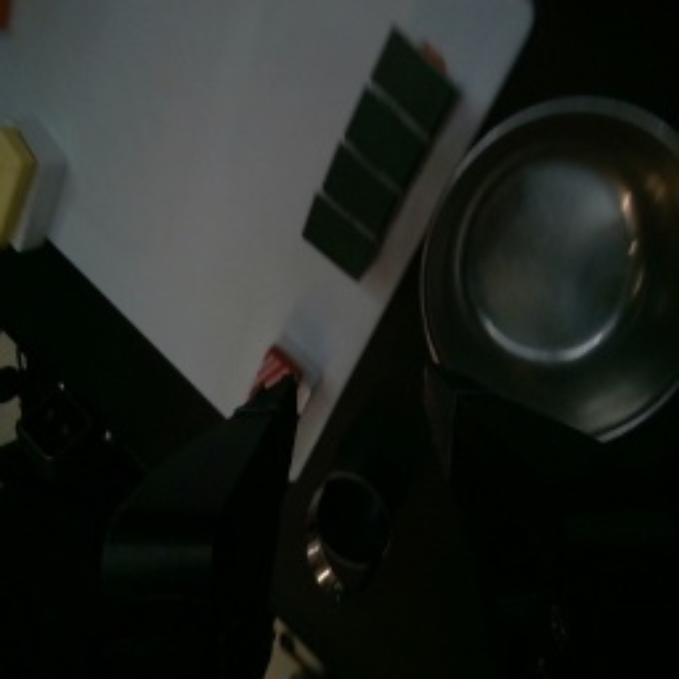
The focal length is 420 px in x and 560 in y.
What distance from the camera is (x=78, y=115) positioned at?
31.3cm

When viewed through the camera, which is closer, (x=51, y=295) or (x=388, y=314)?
(x=388, y=314)

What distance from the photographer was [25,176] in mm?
307

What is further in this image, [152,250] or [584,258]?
[152,250]

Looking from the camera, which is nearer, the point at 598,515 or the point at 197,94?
the point at 598,515

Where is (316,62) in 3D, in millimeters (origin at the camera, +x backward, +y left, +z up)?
(-243, 14, 121)

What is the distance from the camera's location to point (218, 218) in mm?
290

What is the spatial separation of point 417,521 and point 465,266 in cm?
14.0

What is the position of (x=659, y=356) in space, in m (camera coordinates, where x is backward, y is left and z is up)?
(-0.206, -0.158, -0.007)

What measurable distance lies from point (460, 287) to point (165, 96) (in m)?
0.22

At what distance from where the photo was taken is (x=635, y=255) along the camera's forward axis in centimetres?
20.8

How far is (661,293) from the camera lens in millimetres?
204

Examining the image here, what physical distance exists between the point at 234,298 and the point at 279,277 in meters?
0.04

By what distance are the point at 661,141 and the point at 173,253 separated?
0.30 m

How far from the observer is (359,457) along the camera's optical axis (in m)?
0.29

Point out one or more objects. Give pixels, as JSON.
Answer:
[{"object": "assembled salmon sushi", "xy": [274, 367]}]

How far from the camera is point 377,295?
0.26 meters

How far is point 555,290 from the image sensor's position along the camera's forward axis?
224mm
